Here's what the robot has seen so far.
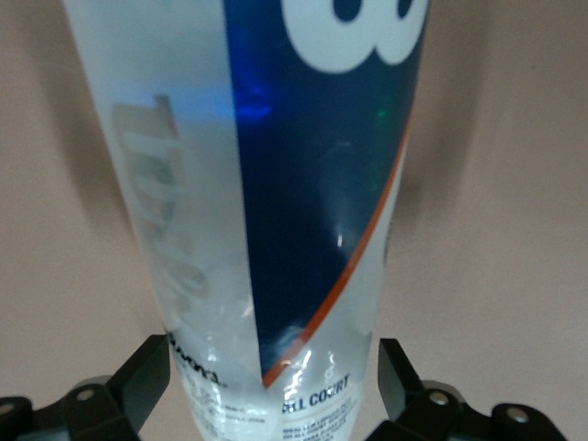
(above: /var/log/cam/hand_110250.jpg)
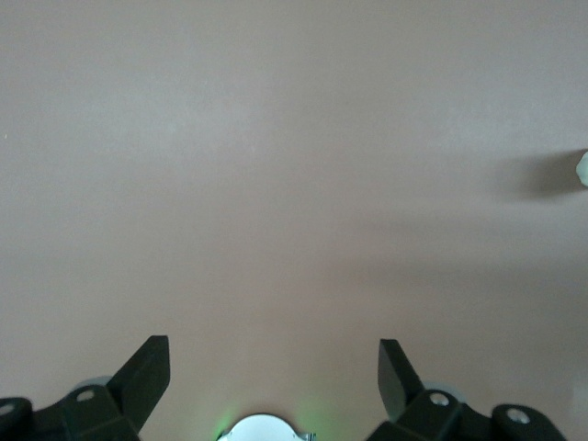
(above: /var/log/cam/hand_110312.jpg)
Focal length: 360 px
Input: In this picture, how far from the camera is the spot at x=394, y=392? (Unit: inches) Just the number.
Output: 5.0
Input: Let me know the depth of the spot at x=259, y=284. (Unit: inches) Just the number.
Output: 26.5
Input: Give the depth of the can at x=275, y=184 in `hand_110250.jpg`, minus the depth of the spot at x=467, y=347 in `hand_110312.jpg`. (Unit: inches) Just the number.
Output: -24.8
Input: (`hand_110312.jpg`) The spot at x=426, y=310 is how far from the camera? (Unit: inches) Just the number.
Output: 26.8
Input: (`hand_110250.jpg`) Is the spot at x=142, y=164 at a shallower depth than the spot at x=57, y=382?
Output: yes
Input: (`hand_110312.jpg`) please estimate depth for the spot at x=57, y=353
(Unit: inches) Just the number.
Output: 27.5
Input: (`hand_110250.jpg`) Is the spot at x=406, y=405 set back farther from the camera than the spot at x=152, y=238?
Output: yes
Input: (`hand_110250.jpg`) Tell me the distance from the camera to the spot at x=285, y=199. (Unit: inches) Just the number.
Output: 2.6
